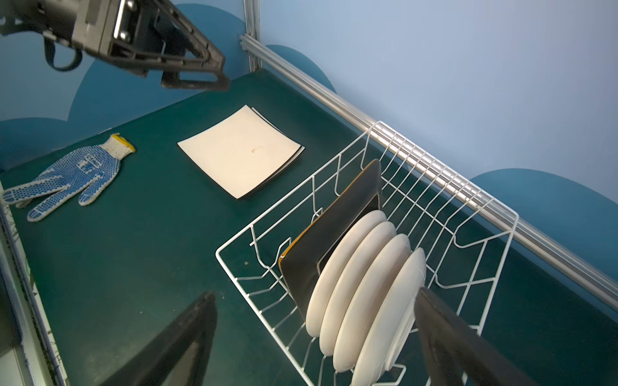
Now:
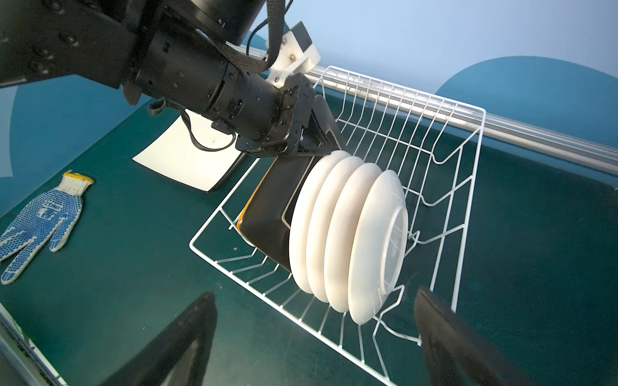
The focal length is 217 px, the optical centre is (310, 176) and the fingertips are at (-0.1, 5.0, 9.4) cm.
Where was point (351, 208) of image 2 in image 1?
[382, 276]
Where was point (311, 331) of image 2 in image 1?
[308, 382]
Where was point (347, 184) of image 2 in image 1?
[383, 250]
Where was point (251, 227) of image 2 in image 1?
[289, 264]
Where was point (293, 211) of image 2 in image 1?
[328, 260]
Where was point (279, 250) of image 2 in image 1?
[301, 289]
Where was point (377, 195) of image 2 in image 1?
[408, 273]
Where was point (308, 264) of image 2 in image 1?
[328, 314]
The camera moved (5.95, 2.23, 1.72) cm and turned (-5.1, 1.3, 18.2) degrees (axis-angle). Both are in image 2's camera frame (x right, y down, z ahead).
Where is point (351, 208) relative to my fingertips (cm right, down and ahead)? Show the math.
Match in image 1: (382, 276)
Lens distortion: small
Without the rotation = (382, 276) rotated by (5.1, -1.3, -18.2) degrees = (398, 228)
Shift in x = 398 - 351 = 47 px
Pixels from centre = 398 - 310 = 88 px
Depth = (focal length * move right - pixels from centre * move ahead) / shift = (217 * 5.95 - 88 * 1.72) / 47 = (1291.15 - 151.36) / 47 = 1139.79 / 47 = 24.3 cm
Right of the camera ≈ 4.6 cm
Down from the camera ≈ 3.4 cm
Offset = (right, down, depth) - fingertips = (4.6, 3.4, 24.3) - (-0.1, 5.0, 9.4) = (4.7, -1.6, 14.9) cm
Between the fingers? no
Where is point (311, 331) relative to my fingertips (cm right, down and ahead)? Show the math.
Match in image 1: (308, 382)
Lens distortion: small
Without the rotation = (308, 382) rotated by (5.1, -1.3, -18.2) degrees = (360, 340)
Shift in x = 360 - 311 = 49 px
Pixels from centre = 360 - 310 = 50 px
Depth = (focal length * move right - pixels from centre * move ahead) / shift = (217 * 5.95 - 50 * 1.72) / 49 = (1291.15 - 86) / 49 = 1205.15 / 49 = 24.6 cm
Right of the camera ≈ 0.1 cm
Down from the camera ≈ 16.6 cm
Offset = (right, down, depth) - fingertips = (0.1, 16.6, 24.6) - (-0.1, 5.0, 9.4) = (0.2, 11.6, 15.2) cm
Between the fingers? no
